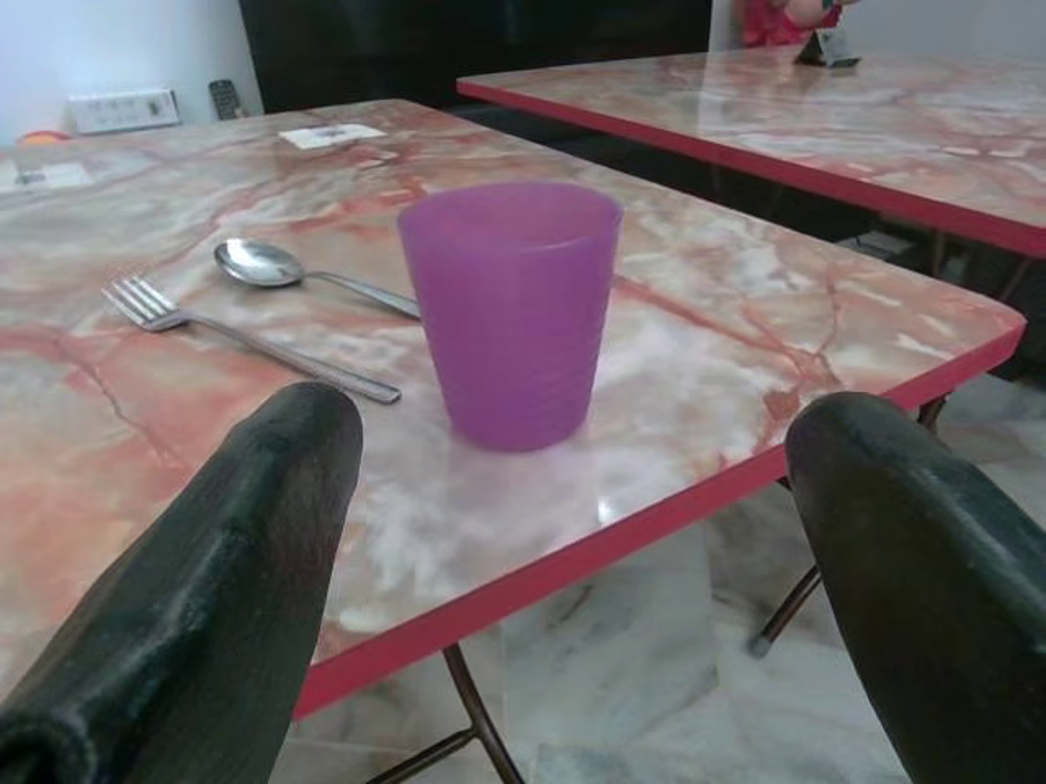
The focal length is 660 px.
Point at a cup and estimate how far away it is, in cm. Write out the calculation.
Location: (510, 311)
Opposite edges: (420, 316), (605, 316)
Apparent size = 605 - 420 = 185 px
Real size ≈ 6.1 cm
Distance from the camera = focal length · real size / apparent size = 660 · 6.1 / 185 = 21.8 cm
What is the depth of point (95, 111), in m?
1.09
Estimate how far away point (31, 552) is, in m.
0.20
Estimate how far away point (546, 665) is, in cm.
95.0
